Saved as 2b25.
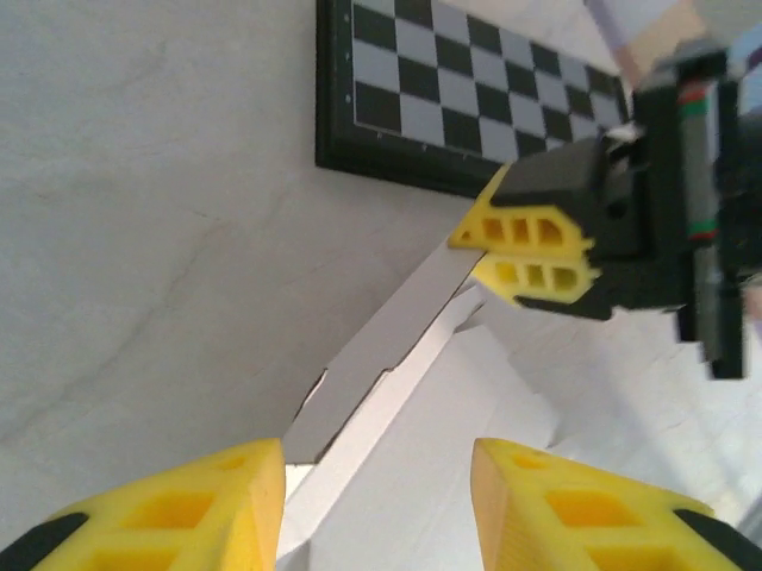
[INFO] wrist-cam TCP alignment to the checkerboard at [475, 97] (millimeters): 91 to the right, 43 up
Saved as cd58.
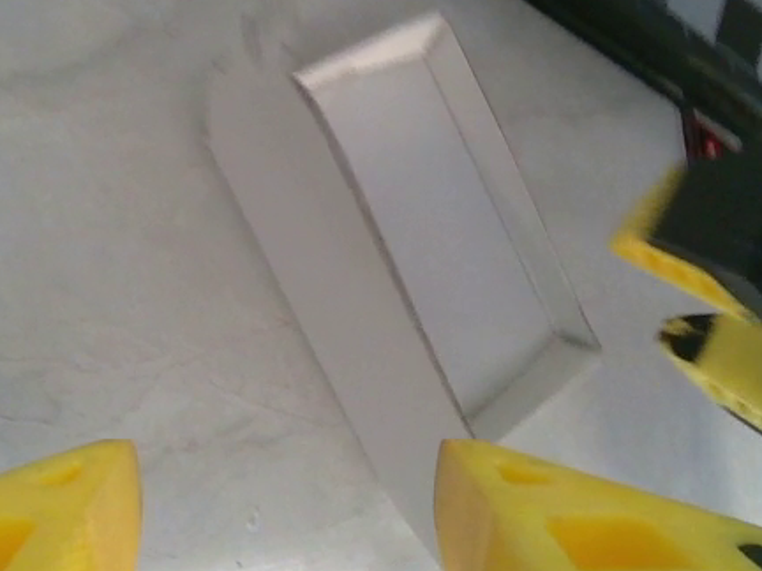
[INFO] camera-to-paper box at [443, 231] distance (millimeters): 368
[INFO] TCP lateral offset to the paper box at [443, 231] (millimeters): 85 to the right
